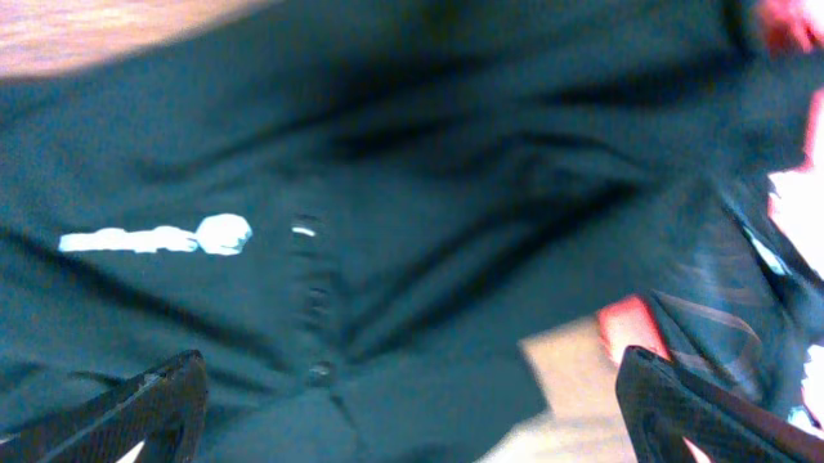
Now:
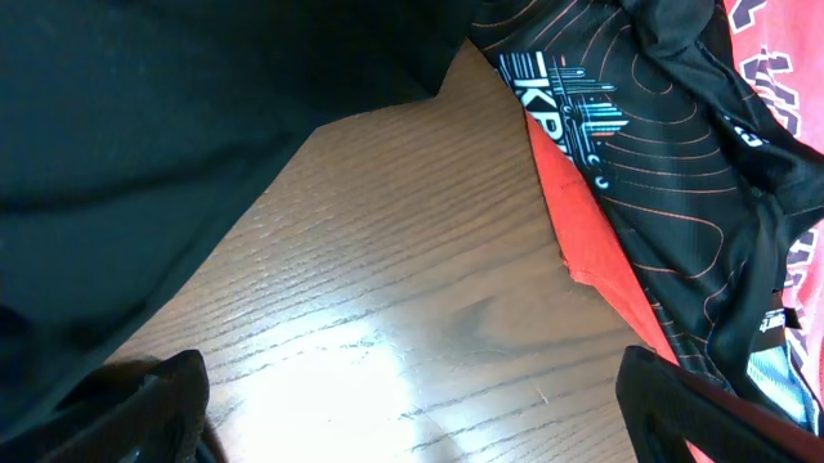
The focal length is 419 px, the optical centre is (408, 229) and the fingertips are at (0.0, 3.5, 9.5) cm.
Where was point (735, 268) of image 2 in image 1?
[764, 361]
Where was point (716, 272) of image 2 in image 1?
[745, 362]
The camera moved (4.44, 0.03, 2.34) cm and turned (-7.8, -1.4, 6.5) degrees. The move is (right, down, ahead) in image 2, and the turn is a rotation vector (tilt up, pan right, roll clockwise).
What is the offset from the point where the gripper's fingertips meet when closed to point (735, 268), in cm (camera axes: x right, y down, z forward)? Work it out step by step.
Same point in image 1: (764, 361)
Lens distortion: small
Corrected for the turn = (764, 361) rotated by (7.8, 1.4, -6.5) degrees = (782, 262)
Shift in x = 782 - 735 = 47 px
Pixels from centre = 782 - 408 = 374 px
Depth = (focal length * move right - pixels from centre * move ahead) / shift = (419 * 4.44 - 374 * 2.34) / 47 = (1860.36 - 875.16) / 47 = 985.2 / 47 = 21.0 cm
Right of the camera: about 16.6 cm
Down from the camera: about 2.0 cm
From the fingertips = (right, down, depth) - fingertips = (16.6, 2.0, 21.0) - (0.0, 3.5, 9.5) = (16.6, -1.5, 11.5) cm
Between the fingers? no
